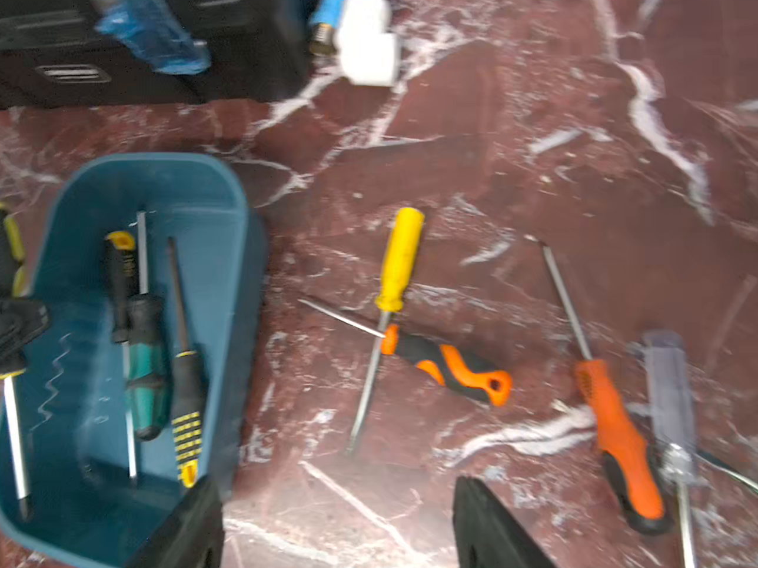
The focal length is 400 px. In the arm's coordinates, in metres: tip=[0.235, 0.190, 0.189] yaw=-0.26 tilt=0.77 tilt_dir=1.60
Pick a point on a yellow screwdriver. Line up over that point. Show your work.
Yellow screwdriver: pixel (408, 221)
Spot straight below the gripper: (408, 431)
Error right in the picture ≈ 0.008 m
Error up in the picture ≈ 0.128 m
Picture right, in the arm's axes = (cos(yaw), sin(yaw)) = (cos(-0.26), sin(-0.26)) = (0.966, -0.257)
Picture up, in the arm's axes = (-sin(yaw), cos(yaw)) = (0.257, 0.966)
Move = error right · picture right + error up · picture up = 0.008 · (0.966, -0.257) + 0.128 · (0.257, 0.966) = (0.041, 0.122) m
New position = tip + move = (0.235, 0.190) + (0.041, 0.122) = (0.276, 0.312) m
Distance to move = √(0.041² + 0.122²) = 0.129 m
Already lined up (within 0.02 m)? 0.129 ≥ 0.02, so no
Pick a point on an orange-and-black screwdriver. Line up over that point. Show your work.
Orange-and-black screwdriver: pixel (628, 463)
Spot straight below the gripper: (408, 431)
Error right in the picture ≈ 0.116 m
Error up in the picture ≈ -0.009 m
Picture right, in the arm's axes = (cos(yaw), sin(yaw)) = (cos(-0.26), sin(-0.26)) = (0.966, -0.257)
Picture up, in the arm's axes = (-sin(yaw), cos(yaw)) = (0.257, 0.966)
Move = error right · picture right + error up · picture up = 0.116 · (0.966, -0.257) + (-0.009) · (0.257, 0.966) = (0.110, -0.039) m
New position = tip + move = (0.235, 0.190) + (0.110, -0.039) = (0.345, 0.151) m
Distance to move = √(0.110² + (-0.039)²) = 0.117 m
Already lined up (within 0.02 m)? 0.117 ≥ 0.02, so no
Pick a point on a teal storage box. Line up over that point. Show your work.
Teal storage box: pixel (90, 524)
Spot straight below the gripper: (408, 431)
Error right in the picture ≈ -0.209 m
Error up in the picture ≈ -0.060 m
Picture right, in the arm's axes = (cos(yaw), sin(yaw)) = (cos(-0.26), sin(-0.26)) = (0.966, -0.257)
Picture up, in the arm's axes = (-sin(yaw), cos(yaw)) = (0.257, 0.966)
Move = error right · picture right + error up · picture up = -0.209 · (0.966, -0.257) + (-0.060) · (0.257, 0.966) = (-0.217, -0.004) m
New position = tip + move = (0.235, 0.190) + (-0.217, -0.004) = (0.018, 0.186) m
Distance to move = √((-0.217)² + (-0.004)²) = 0.217 m
Already lined up (within 0.02 m)? 0.217 ≥ 0.02, so no
